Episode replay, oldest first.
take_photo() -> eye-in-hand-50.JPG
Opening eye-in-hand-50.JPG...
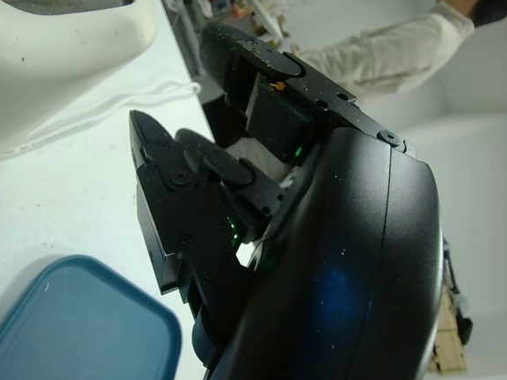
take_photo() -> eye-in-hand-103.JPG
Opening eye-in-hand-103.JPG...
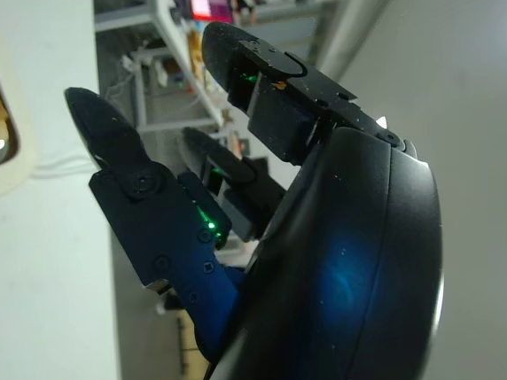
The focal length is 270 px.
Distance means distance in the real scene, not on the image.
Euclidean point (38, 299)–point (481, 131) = 2.7 metres
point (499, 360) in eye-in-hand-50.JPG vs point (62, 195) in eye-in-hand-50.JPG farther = Point (499, 360) in eye-in-hand-50.JPG
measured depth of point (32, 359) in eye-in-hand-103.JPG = 0.3 metres
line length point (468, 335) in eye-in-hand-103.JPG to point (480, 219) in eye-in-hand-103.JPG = 1.0 metres
